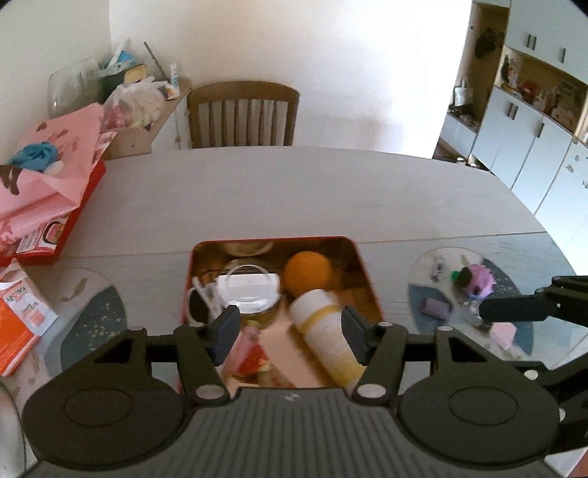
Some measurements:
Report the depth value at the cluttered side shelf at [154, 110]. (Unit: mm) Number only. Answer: 619
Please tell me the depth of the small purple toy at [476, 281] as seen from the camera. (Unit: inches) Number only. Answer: 12.3
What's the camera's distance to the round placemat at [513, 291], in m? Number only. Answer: 0.352
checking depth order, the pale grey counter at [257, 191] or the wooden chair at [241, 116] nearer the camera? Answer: pale grey counter
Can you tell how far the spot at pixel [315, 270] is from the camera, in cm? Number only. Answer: 28.1
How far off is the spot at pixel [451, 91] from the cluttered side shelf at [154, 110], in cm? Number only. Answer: 139.3
